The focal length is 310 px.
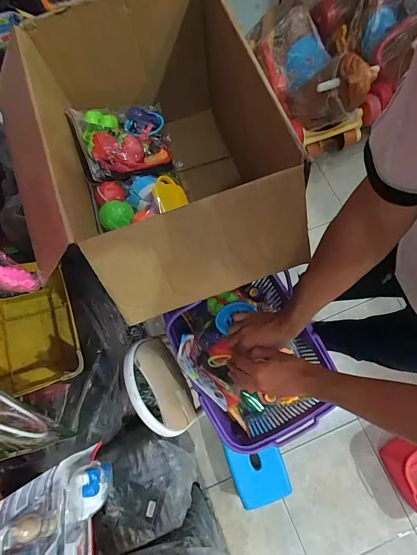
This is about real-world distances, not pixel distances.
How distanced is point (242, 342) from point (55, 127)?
53.2 cm

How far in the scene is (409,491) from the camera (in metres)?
1.013

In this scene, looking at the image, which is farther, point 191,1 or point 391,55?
point 391,55

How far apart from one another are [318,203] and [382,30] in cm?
71.3

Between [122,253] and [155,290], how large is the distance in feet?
0.288

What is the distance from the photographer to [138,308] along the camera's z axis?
51.6 cm

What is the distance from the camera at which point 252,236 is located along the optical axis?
49.0 cm

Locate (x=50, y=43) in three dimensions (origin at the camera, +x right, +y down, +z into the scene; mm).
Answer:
(-312, -464, 601)

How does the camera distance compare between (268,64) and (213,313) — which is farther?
(268,64)

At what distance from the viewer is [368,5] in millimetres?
1297

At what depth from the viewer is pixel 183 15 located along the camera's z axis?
62.4cm

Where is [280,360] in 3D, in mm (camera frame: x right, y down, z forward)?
(116, 135, 499)

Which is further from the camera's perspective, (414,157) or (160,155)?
(160,155)

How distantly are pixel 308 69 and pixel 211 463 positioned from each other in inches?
64.06

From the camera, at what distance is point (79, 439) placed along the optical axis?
73.5 cm

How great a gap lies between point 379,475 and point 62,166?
4.798 feet

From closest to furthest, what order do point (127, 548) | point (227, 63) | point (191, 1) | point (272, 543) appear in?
point (191, 1)
point (127, 548)
point (227, 63)
point (272, 543)

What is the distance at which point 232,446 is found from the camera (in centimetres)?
64.7

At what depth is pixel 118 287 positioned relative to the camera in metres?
0.487

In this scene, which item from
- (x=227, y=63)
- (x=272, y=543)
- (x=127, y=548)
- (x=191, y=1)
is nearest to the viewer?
(x=191, y=1)

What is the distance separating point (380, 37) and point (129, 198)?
1355 mm

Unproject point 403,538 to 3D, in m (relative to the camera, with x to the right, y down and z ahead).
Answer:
(0.699, 0.936, 1.119)

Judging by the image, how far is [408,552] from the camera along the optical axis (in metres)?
1.103
